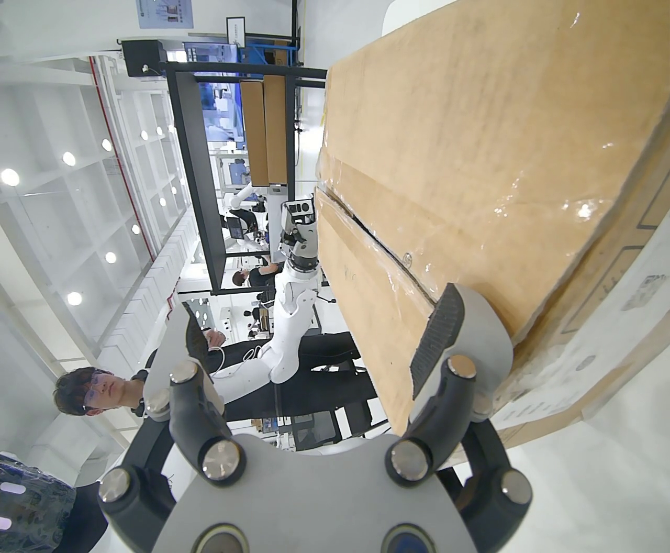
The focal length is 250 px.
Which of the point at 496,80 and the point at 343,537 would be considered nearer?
the point at 343,537

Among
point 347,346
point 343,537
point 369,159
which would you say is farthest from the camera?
point 347,346

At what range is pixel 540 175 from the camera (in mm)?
73

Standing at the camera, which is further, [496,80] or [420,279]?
[420,279]

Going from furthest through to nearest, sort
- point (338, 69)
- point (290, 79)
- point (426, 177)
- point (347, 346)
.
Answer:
point (347, 346) → point (290, 79) → point (338, 69) → point (426, 177)

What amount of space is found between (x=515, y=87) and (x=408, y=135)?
5.6cm

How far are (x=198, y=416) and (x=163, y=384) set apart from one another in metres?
0.02

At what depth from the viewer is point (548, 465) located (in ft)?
0.75

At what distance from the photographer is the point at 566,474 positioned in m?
0.21

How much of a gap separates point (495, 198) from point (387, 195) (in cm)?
7.5

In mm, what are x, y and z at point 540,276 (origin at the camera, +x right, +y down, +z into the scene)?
(70, 0, 80)

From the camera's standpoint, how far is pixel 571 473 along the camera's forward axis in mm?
205

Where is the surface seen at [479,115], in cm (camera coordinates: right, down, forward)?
(5.8, -6.1, 9.1)

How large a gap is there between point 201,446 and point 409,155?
14.9 cm

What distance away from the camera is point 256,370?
2.253 ft

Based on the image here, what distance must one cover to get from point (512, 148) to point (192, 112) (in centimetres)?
99.9

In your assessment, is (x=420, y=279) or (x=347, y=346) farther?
(x=347, y=346)

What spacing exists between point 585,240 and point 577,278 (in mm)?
19

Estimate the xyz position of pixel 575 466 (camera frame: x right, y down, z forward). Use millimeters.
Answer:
(221, 166, 202)

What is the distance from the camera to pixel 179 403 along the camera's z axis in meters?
0.07

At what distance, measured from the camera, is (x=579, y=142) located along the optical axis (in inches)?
2.49

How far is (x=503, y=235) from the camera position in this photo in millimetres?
87

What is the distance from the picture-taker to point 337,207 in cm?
24.9
